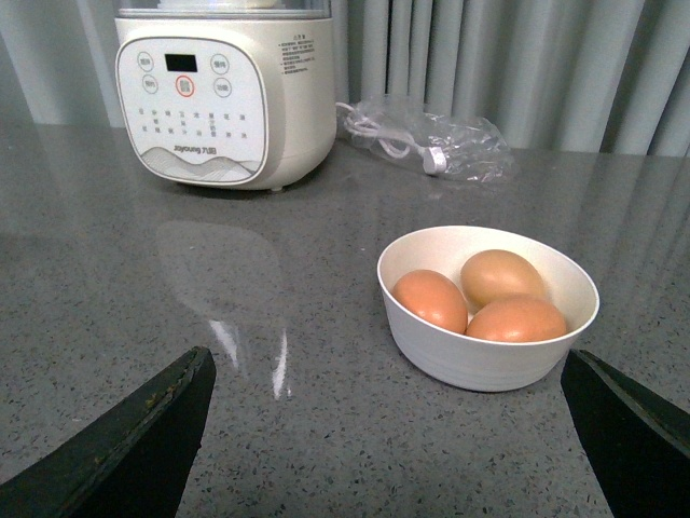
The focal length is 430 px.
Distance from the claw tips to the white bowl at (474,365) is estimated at 0.12 m.
